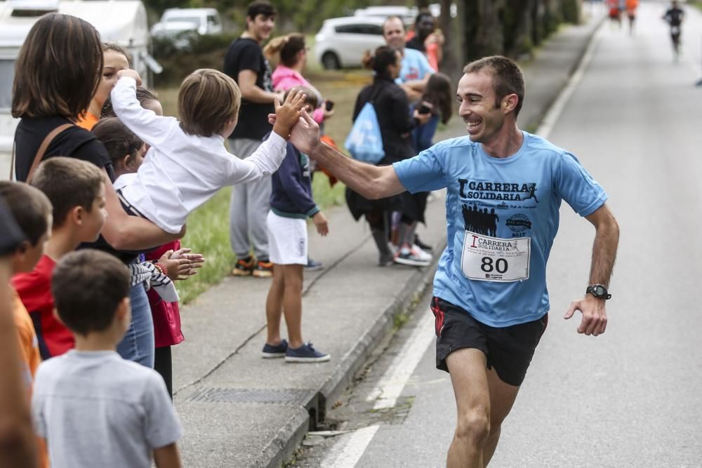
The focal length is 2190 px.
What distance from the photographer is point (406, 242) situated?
2017 centimetres

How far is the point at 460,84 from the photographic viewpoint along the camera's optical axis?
368 inches

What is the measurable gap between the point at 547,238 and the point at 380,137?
9.52m

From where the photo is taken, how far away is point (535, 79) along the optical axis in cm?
5837

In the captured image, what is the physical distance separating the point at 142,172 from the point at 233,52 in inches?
383

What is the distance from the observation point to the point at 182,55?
6844 cm

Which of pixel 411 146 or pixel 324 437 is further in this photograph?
pixel 411 146

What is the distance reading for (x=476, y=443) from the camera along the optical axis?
839 cm

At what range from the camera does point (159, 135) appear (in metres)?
8.52

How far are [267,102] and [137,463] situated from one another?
12.2 meters

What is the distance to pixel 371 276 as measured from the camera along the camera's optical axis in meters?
19.3

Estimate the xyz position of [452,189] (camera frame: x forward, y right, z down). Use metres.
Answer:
(9.34, 0.43, -0.19)

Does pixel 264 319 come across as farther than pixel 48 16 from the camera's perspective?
Yes

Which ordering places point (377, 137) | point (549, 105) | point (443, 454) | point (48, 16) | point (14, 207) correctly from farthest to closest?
point (549, 105), point (377, 137), point (443, 454), point (48, 16), point (14, 207)

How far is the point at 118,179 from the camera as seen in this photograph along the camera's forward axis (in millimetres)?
8664

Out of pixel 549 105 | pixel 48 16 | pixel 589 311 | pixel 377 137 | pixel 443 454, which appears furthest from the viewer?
pixel 549 105

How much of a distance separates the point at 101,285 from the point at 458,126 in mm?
33813

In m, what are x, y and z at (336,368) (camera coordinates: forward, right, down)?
(13.70, -0.09, 0.84)

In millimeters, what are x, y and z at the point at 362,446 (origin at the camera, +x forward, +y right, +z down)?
(11586, 61, 1124)

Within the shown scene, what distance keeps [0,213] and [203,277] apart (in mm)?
14097

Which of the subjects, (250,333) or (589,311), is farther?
(250,333)

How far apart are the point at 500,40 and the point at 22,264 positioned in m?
54.1

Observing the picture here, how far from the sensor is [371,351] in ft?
50.4
